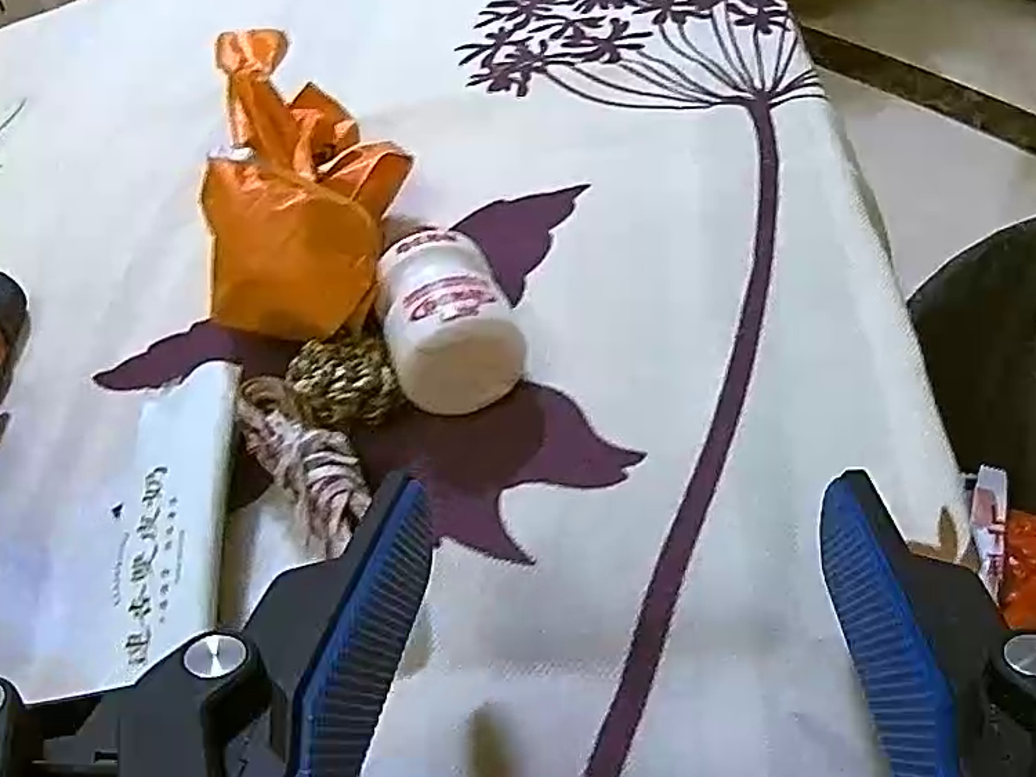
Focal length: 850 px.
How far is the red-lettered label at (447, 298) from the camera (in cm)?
15.7
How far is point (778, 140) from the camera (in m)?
0.215
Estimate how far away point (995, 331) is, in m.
0.293
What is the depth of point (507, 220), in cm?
20.7
